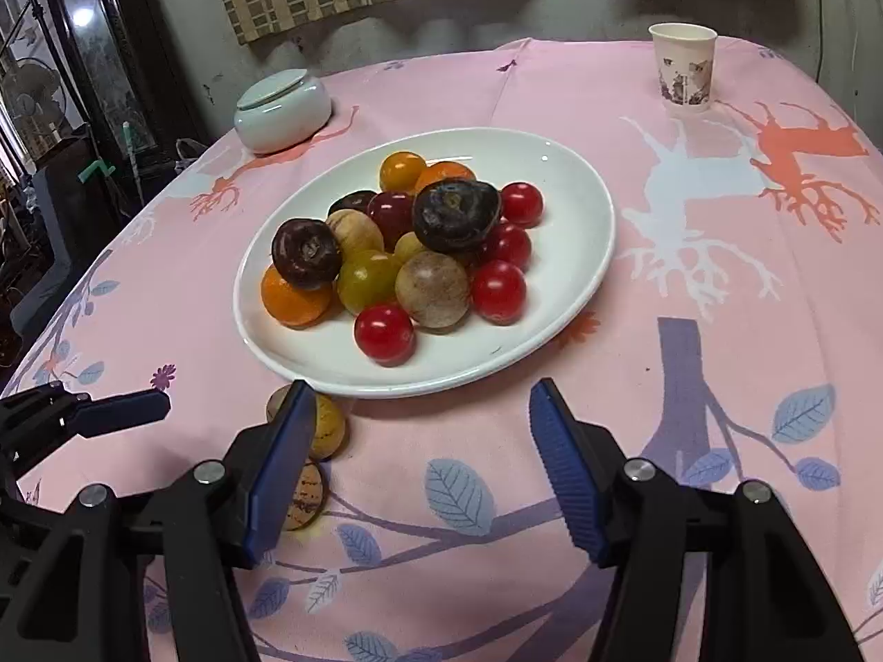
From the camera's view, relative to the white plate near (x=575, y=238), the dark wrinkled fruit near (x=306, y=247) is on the left.
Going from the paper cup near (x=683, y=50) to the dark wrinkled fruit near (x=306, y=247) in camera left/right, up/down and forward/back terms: 30.9 centimetres left, 19.7 centimetres down and 6.7 centimetres back.
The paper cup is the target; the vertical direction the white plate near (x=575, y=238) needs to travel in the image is up.
